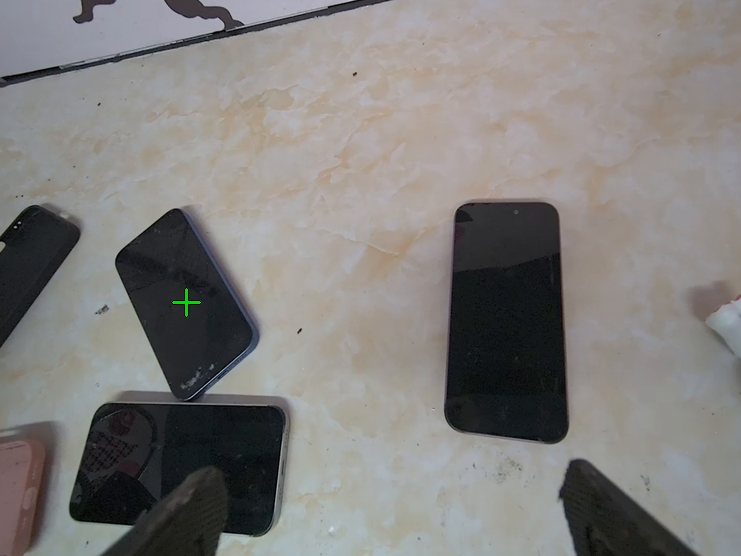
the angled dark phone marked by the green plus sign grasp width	7.5 cm
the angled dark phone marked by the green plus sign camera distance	27.1 cm
